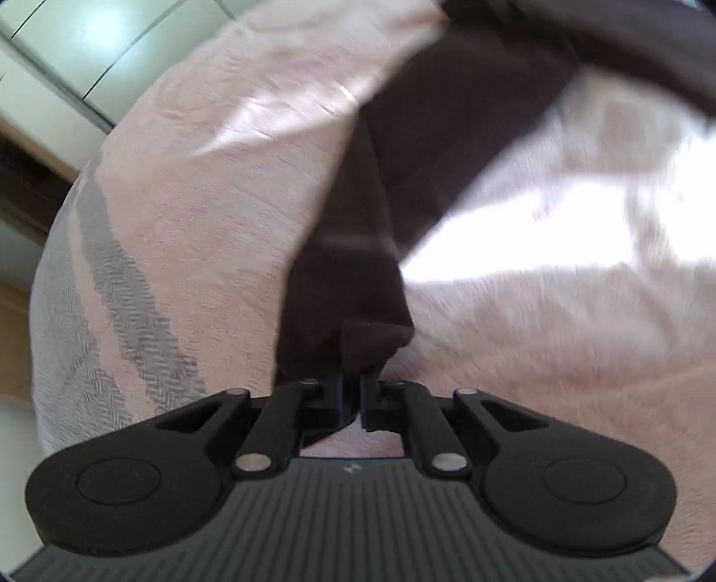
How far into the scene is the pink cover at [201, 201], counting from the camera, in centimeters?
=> 28.5cm
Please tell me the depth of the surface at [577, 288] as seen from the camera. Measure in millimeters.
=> 142mm
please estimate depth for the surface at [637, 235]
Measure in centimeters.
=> 13.6cm
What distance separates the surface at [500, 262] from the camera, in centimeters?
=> 16.4cm
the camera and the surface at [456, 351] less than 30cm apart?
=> yes
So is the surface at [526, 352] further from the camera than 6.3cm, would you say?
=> yes
